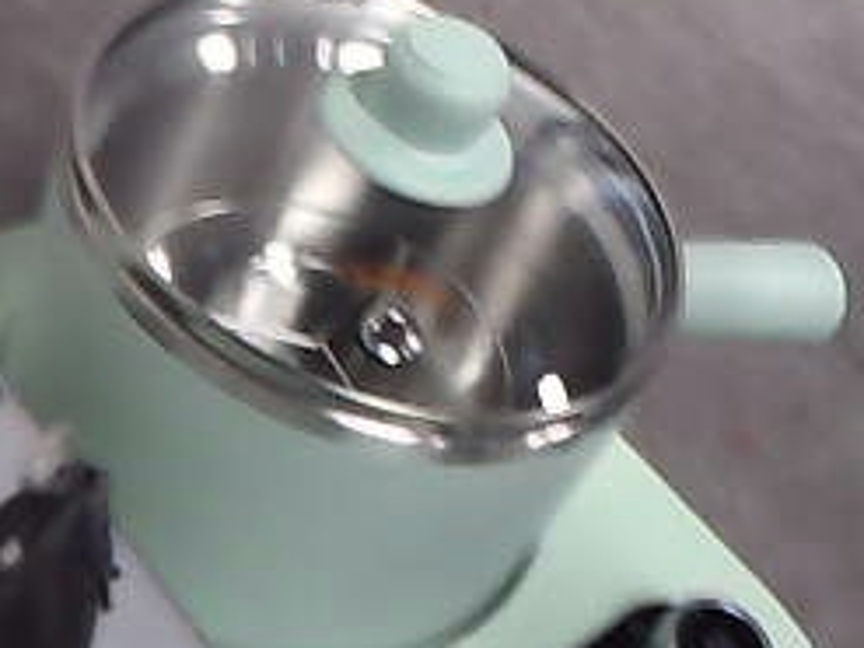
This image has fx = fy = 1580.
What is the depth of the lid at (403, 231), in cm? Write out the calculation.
Real size ≈ 15.2 cm
Opposite edges: (81, 88), (653, 342)
Apparent size = sqrt((653 - 81)^2 + (342 - 88)^2) = 626 px
Depth = focal length * real size / apparent size = 1580 * 15.2 / 626 = 38.4 cm
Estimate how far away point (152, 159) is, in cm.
39.3
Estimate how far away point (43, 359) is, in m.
0.38
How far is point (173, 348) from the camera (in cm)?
34.0
